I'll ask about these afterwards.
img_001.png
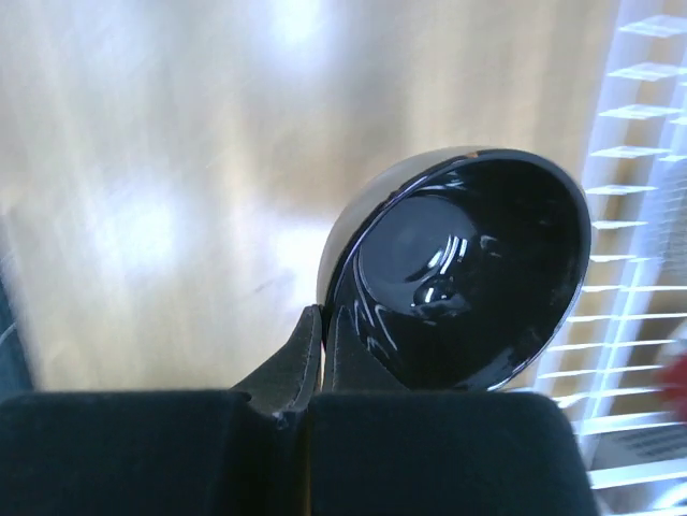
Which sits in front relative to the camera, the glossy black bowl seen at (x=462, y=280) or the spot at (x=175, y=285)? glossy black bowl seen at (x=462, y=280)
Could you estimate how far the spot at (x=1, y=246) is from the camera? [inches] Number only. 10.5
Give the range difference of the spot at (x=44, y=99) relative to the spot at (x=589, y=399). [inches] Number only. -6.1
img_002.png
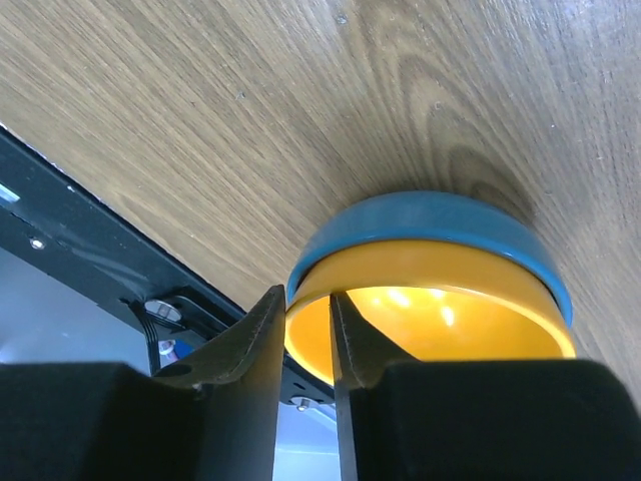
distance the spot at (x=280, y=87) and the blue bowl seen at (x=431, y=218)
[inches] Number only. 2.9
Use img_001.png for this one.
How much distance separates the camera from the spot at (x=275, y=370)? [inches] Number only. 3.6
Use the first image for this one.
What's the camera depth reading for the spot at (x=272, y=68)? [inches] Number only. 10.6
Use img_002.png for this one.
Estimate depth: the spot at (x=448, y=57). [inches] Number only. 5.0
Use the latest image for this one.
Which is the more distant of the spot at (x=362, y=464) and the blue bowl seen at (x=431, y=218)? blue bowl seen at (x=431, y=218)
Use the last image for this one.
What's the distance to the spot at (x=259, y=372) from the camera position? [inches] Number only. 3.4
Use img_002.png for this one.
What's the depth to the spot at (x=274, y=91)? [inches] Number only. 5.9
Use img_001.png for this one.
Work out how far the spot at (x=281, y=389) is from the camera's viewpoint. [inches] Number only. 3.1
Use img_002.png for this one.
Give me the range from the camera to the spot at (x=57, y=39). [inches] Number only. 6.0
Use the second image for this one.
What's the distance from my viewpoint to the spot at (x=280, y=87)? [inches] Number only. 5.8
